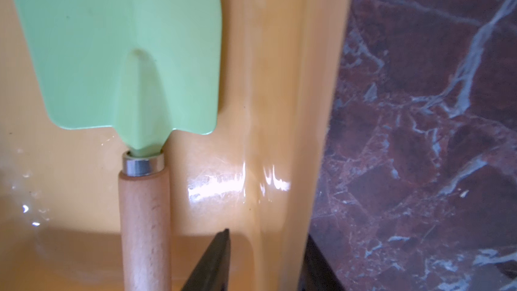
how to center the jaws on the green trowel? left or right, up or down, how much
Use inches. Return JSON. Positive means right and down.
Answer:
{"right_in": -2.3, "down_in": -3.5}
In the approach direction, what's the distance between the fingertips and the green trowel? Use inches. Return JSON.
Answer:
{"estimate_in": 1.2}
